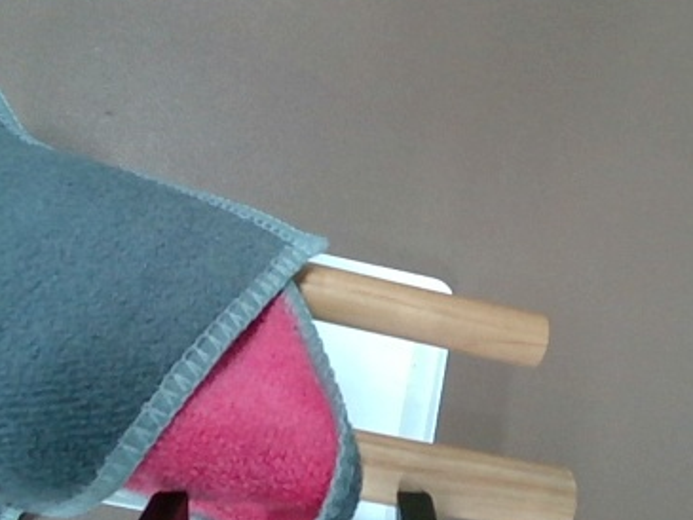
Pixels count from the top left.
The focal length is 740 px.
Please compute the straight-line distance between the spot at pixel [504, 469] and the spot at pixel [321, 443].
[A] 19.8 centimeters
[B] 4.1 centimeters
[C] 43.5 centimeters
[D] 9.0 centimeters
[B] 4.1 centimeters
Can you tell how far the spot at pixel [175, 361] is from the camera?
[A] 13.7 centimeters
[B] 9.7 centimeters
[C] 19.3 centimeters
[D] 27.2 centimeters
[A] 13.7 centimeters
Check if the spot at pixel [329, 259] is closer to camera than the spot at pixel [504, 469].
[A] No
[B] Yes
[A] No
Work out how far the spot at pixel [293, 395] is from the camera's viewpoint.
[A] 26.5 centimeters
[B] 14.3 centimeters
[C] 7.7 centimeters
[B] 14.3 centimeters
the depth at the spot at pixel [266, 236]?
[A] 65.1 centimeters
[B] 31.8 centimeters
[C] 15.5 centimeters
[C] 15.5 centimeters
